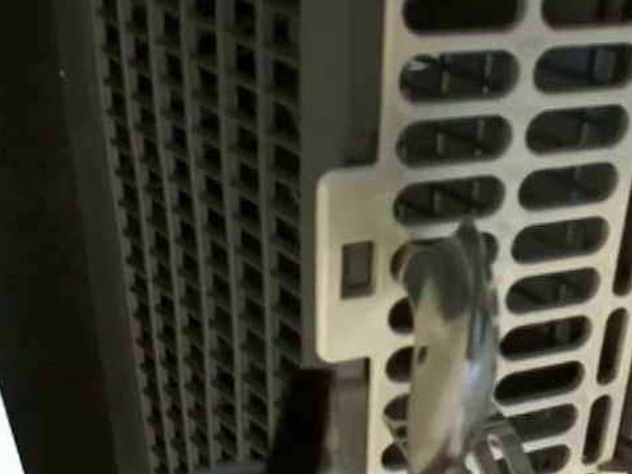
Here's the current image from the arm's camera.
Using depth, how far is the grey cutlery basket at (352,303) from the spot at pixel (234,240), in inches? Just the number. 2
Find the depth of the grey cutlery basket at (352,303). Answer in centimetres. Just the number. 18
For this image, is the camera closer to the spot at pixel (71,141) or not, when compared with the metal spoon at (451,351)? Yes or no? no
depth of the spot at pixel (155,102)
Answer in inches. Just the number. 9
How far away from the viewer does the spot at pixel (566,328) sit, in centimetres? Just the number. 21
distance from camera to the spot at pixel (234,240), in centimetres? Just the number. 22
